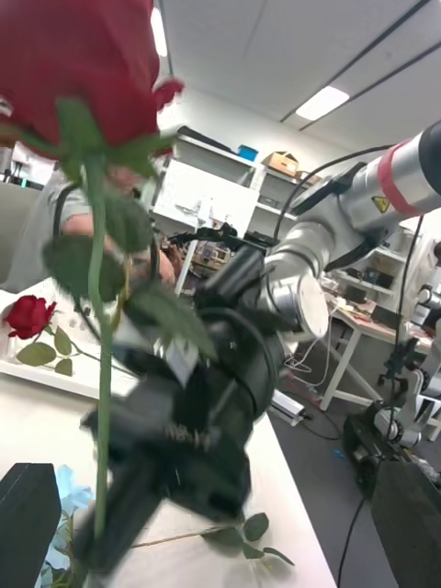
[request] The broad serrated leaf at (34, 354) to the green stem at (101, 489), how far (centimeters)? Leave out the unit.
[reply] 52.8
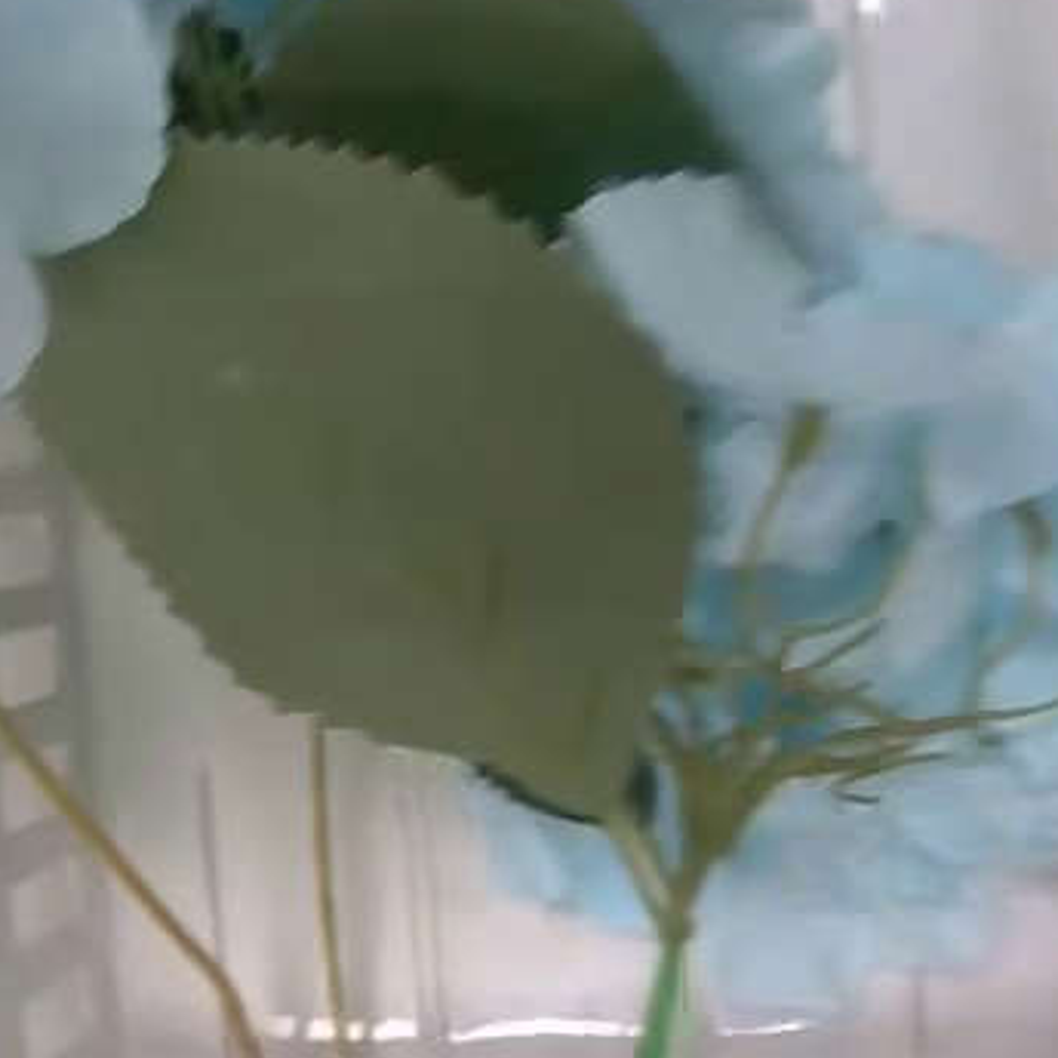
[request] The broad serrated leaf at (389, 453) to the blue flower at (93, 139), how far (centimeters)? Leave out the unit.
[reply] 5.0
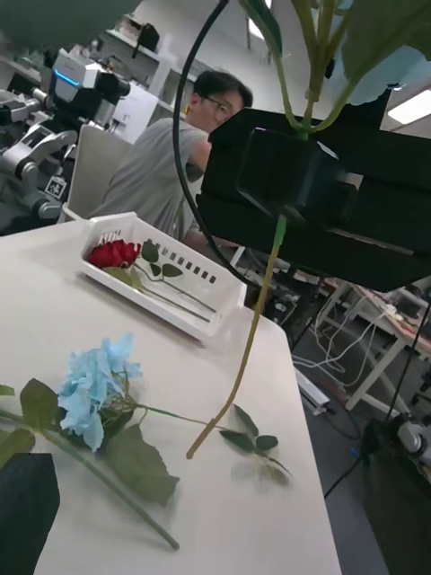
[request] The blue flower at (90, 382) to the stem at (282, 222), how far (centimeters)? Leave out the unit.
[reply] 32.0
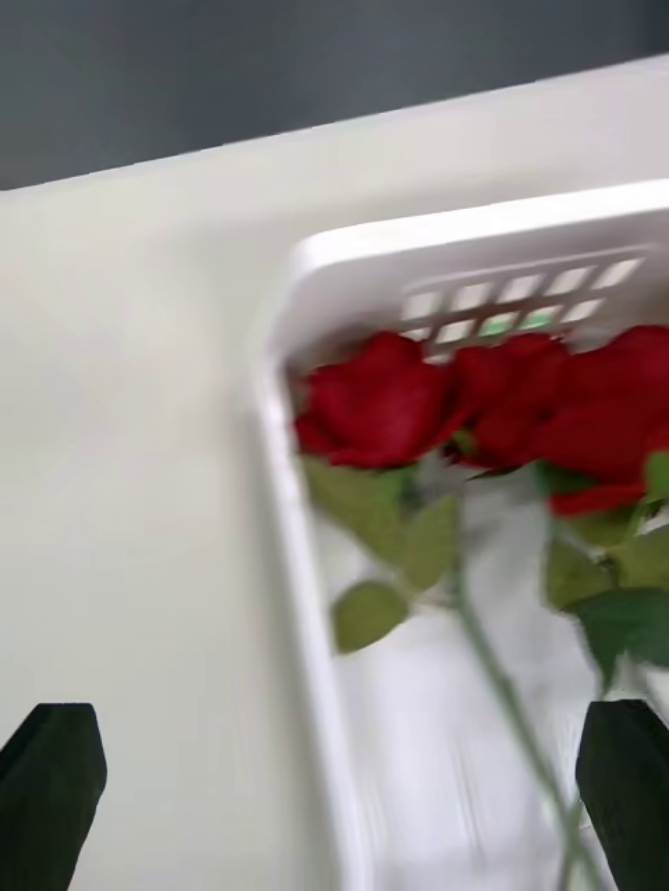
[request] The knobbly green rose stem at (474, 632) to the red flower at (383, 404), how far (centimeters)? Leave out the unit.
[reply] 14.0
